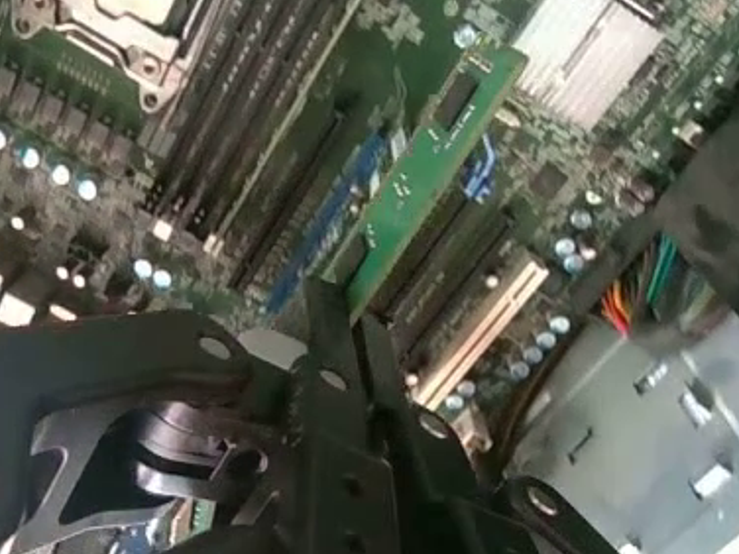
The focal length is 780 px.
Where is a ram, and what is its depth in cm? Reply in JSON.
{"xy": [437, 162], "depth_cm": 15.9}
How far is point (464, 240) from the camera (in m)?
0.33
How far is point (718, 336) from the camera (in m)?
0.27
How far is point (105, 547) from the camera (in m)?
0.28
